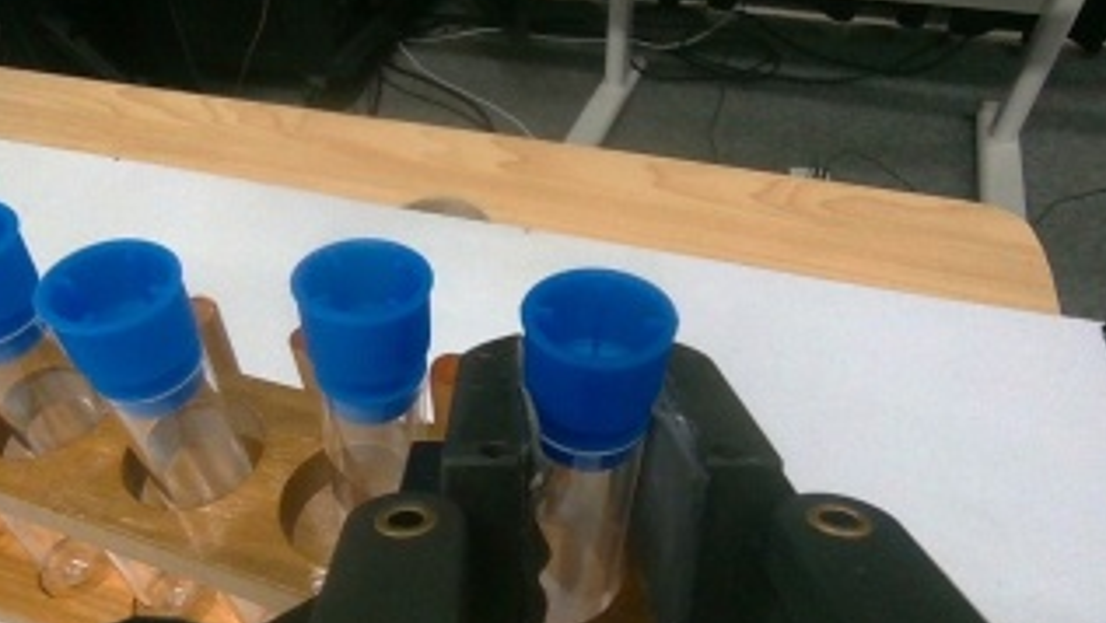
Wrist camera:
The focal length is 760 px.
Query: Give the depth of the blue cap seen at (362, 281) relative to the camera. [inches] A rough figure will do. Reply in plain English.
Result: The range from the camera to the blue cap seen at (362, 281) is 3 in.
